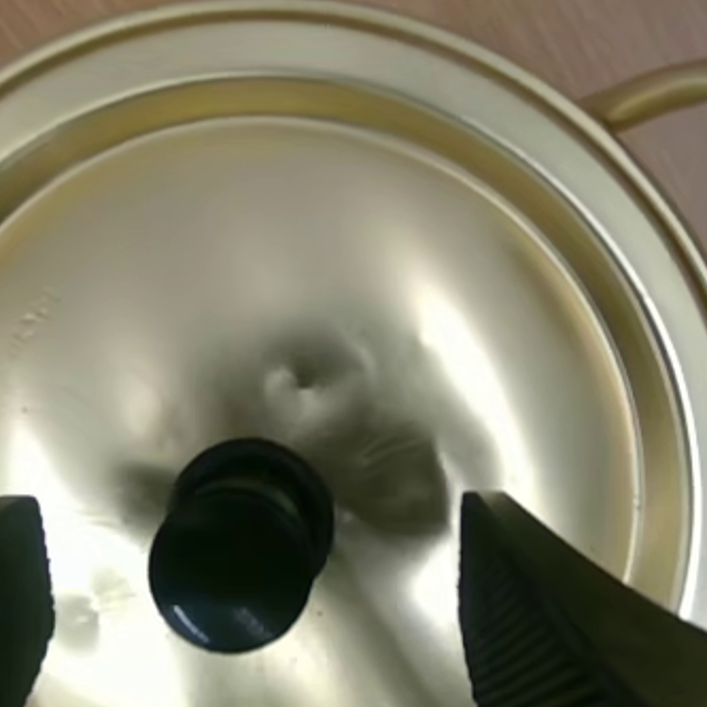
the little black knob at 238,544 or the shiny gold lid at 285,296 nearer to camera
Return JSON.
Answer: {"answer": "little black knob"}
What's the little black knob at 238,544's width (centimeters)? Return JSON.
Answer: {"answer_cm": 2.3}
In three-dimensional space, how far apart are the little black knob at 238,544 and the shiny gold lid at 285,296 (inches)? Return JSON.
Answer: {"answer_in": 1.8}
